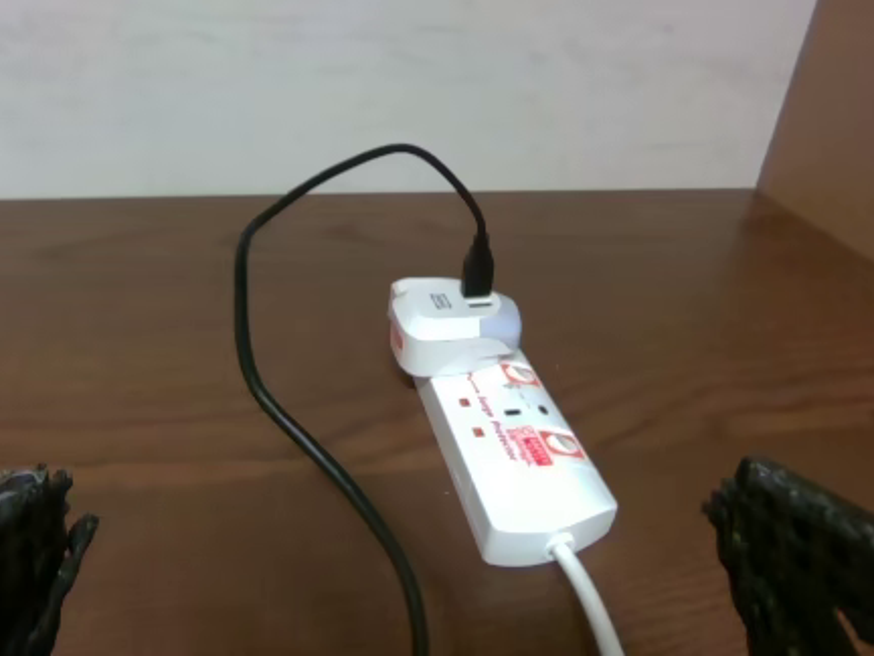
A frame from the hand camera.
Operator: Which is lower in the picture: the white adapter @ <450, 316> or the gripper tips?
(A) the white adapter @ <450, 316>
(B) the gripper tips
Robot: B
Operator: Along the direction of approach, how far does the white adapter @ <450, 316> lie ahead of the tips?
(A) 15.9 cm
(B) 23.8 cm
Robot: B
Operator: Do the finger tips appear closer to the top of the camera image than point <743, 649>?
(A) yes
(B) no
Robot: A
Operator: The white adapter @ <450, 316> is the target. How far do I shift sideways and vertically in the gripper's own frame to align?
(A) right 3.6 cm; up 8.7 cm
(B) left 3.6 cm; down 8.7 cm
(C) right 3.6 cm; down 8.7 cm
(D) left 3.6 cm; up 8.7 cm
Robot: C
